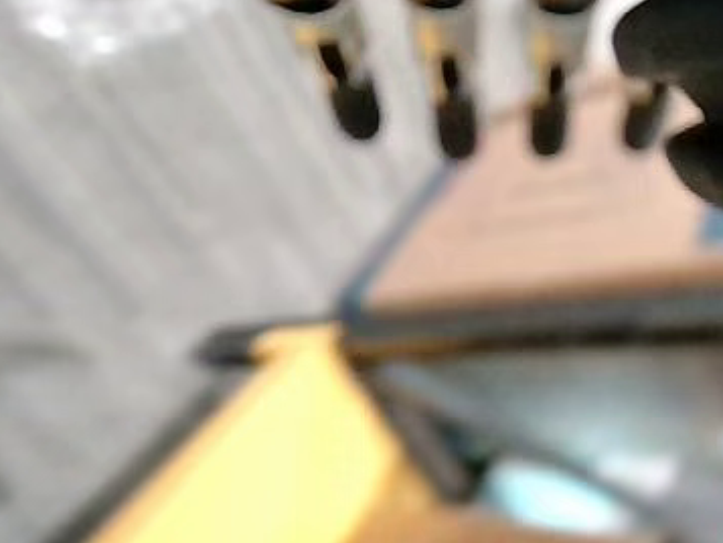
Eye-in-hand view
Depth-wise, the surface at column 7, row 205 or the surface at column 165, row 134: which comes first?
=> The surface at column 7, row 205
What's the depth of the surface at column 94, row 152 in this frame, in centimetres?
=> 72 centimeters
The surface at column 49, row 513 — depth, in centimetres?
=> 64 centimeters
